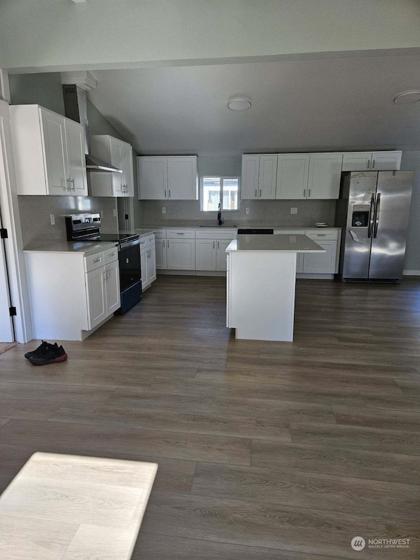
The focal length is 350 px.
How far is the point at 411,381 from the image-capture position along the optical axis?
8.41 feet

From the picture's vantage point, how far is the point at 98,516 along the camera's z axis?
1436mm

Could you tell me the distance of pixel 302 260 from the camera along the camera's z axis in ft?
19.5

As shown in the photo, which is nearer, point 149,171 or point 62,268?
point 62,268

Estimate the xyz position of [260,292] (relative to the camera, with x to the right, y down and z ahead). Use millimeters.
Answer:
(478, 119, 3295)

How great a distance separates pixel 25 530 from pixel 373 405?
6.59ft

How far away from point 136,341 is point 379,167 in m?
4.88

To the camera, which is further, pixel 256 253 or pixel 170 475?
pixel 256 253

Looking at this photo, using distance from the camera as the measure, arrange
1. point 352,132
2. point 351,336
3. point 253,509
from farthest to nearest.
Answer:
point 352,132, point 351,336, point 253,509

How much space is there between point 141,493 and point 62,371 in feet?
4.80

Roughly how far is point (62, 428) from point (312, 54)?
297 cm

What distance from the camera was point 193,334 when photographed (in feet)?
11.4

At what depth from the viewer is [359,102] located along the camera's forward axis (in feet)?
14.7

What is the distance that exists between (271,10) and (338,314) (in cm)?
307

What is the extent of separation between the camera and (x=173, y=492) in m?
1.55

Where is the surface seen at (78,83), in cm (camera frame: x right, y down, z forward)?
(-146, -218, 383)

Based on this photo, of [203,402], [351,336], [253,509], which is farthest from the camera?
[351,336]

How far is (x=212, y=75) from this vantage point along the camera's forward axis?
4062 mm

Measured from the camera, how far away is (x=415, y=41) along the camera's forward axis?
2.35 m

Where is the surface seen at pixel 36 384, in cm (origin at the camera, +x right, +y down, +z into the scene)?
(-126, 76, 251)

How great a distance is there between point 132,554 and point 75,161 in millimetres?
3385

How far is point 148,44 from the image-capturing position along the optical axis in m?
2.60
